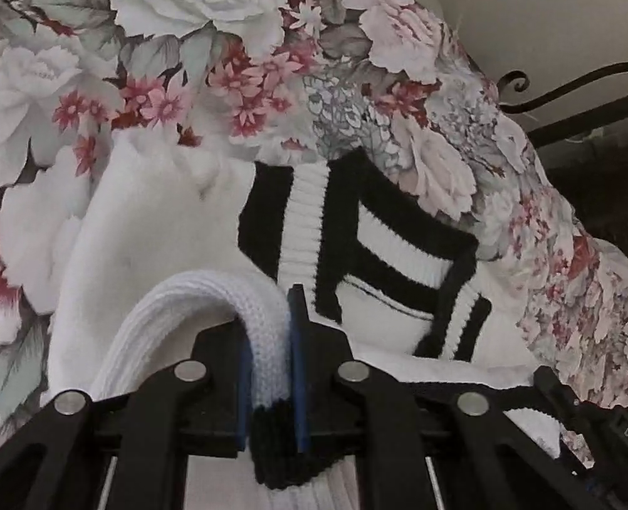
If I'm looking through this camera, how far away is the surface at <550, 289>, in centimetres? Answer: ~36.8 centimetres.
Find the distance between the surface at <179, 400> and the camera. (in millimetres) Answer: ~72 millimetres.
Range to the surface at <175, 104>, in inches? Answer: ~6.1 inches.
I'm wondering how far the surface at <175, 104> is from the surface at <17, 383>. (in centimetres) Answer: ~14.3 centimetres.
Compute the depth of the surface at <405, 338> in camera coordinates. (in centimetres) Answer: ~24.8 centimetres.
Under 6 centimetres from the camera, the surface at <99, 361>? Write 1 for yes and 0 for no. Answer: 0
